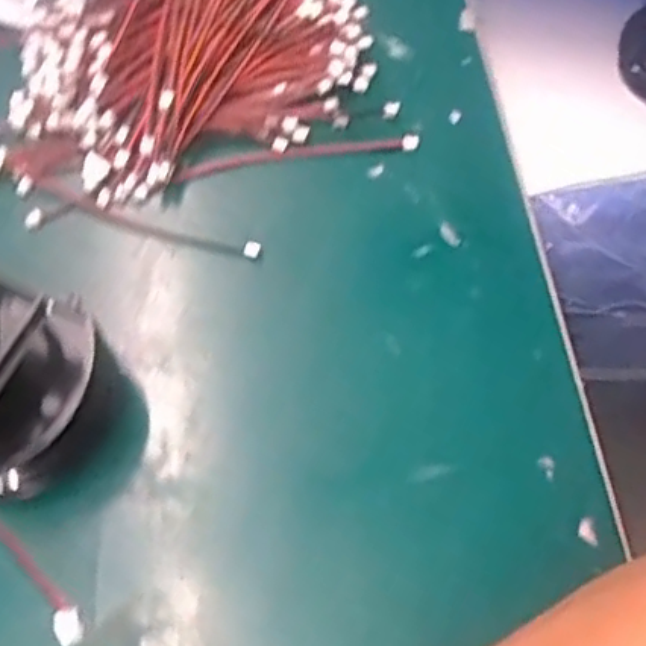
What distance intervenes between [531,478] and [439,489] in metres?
0.030

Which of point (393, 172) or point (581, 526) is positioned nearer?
point (581, 526)

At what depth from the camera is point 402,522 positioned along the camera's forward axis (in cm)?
27.1

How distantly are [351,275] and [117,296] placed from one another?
0.275 ft

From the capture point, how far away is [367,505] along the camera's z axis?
274 mm

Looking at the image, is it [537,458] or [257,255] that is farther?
[257,255]

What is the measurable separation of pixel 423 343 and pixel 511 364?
0.100 ft

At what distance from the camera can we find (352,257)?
0.306 meters

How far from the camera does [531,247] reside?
0.993ft

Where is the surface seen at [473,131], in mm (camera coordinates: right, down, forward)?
(58, -73, 324)

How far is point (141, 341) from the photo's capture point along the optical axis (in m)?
0.299

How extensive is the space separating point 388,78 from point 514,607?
20.2 cm

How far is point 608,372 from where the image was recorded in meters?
0.690

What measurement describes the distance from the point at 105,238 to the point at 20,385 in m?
0.077

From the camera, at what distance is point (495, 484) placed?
0.890ft

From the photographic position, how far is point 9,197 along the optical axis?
32.0 centimetres

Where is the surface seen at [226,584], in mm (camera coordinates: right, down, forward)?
(-31, 84, 270)

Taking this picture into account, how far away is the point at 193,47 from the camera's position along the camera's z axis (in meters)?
0.316

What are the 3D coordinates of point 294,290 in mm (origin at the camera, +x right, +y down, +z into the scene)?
(-10, -12, 300)

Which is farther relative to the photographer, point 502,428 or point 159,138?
point 159,138

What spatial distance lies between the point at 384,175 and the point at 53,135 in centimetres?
12.6
